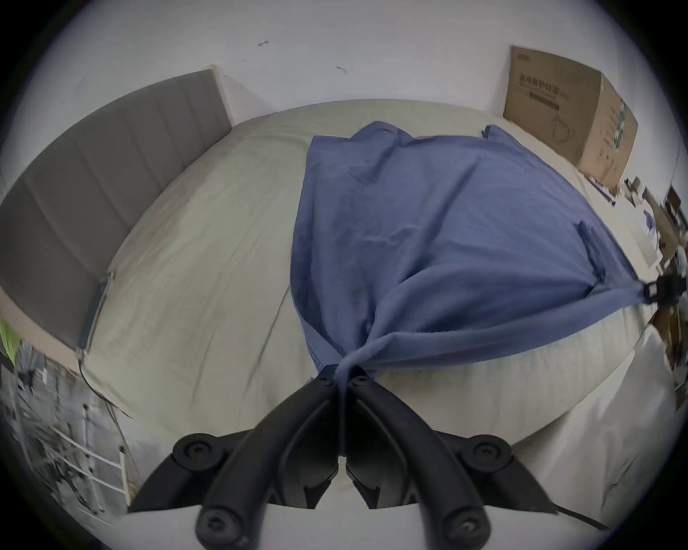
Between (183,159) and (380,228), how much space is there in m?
0.738

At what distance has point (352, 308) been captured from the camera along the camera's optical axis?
6.27 inches

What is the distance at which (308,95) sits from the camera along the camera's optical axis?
0.755 metres

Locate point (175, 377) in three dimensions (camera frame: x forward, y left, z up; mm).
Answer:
(137, 158, -96)

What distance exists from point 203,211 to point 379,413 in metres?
0.375

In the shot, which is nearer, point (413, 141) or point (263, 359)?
point (263, 359)

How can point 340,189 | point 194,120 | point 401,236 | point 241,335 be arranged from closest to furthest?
point 241,335
point 401,236
point 340,189
point 194,120

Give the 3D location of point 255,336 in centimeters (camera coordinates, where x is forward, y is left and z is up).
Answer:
(16.0, 7.5, -5.2)

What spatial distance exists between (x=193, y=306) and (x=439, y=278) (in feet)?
0.793

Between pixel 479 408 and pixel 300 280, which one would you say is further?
pixel 300 280

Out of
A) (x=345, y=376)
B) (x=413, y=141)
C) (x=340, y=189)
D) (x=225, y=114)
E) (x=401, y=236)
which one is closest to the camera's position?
(x=345, y=376)

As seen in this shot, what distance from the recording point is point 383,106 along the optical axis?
2.034 feet

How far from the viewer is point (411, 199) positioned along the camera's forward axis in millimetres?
228

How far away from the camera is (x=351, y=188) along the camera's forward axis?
24.4 centimetres

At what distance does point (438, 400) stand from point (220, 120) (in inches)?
45.37

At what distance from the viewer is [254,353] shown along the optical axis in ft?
0.494

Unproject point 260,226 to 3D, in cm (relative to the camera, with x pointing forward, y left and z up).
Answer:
(24.3, 10.4, 6.1)

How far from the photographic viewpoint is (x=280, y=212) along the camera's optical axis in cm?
25.5

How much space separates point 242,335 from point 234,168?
39.6 cm

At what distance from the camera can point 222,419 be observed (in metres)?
0.118

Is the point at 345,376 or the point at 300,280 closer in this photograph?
the point at 345,376

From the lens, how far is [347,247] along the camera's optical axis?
7.69 inches

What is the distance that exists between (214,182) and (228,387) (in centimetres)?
40.3
